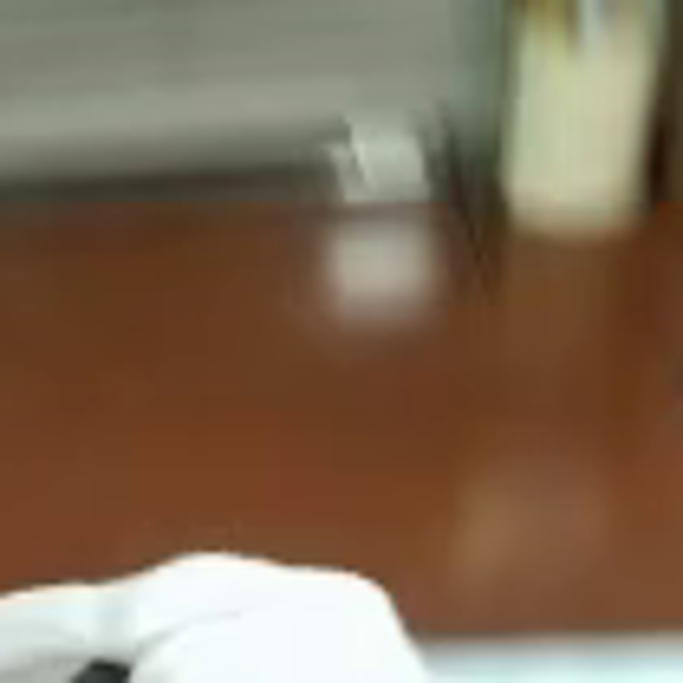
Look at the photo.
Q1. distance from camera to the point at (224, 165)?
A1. Its depth is about 1.476 metres.

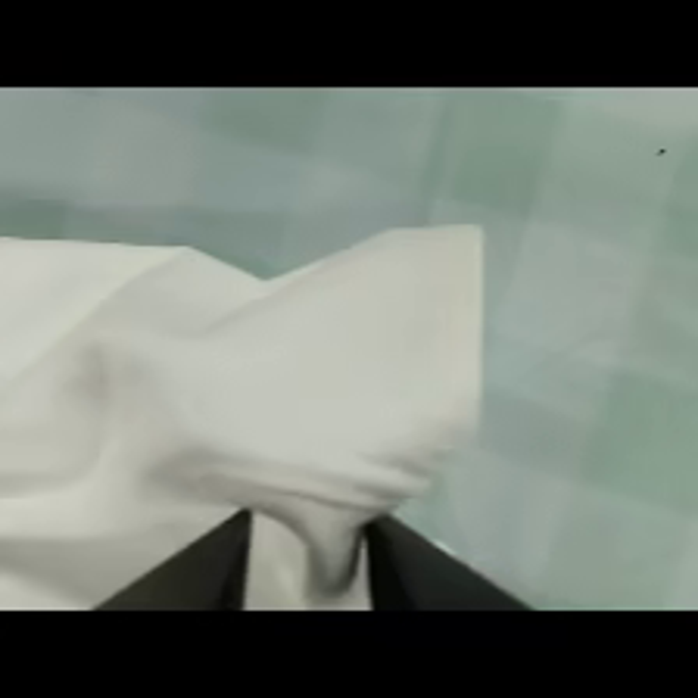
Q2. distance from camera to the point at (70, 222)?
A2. Its depth is about 0.271 metres.

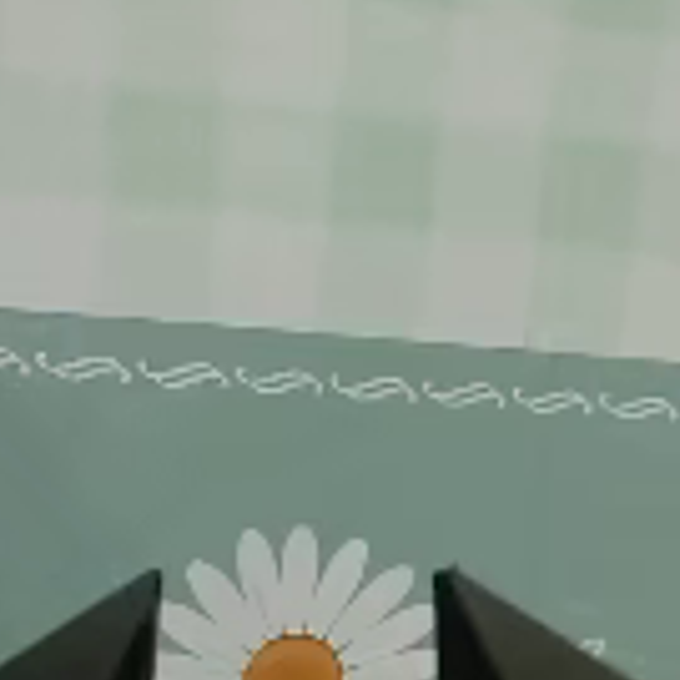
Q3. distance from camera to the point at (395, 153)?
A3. Its depth is about 0.436 metres.

